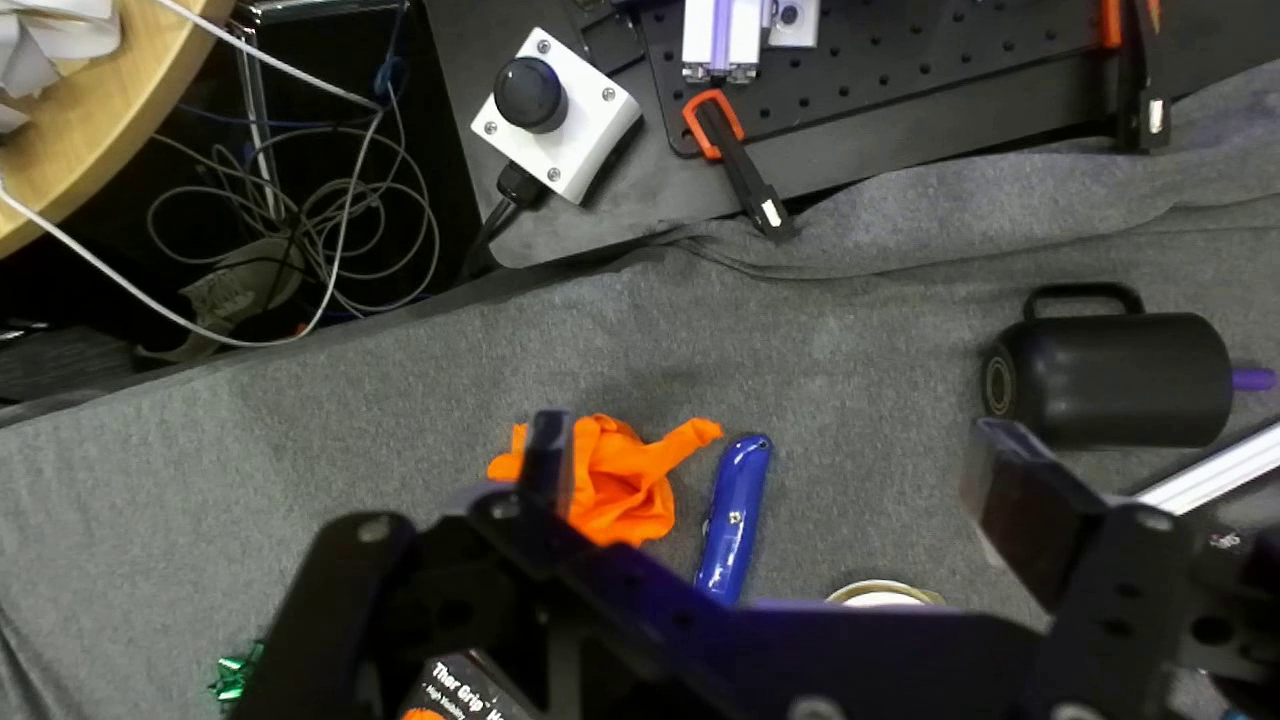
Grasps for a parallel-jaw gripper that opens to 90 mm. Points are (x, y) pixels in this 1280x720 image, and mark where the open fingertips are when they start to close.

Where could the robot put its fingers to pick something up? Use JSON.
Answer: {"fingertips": [[1099, 455], [1105, 306]]}

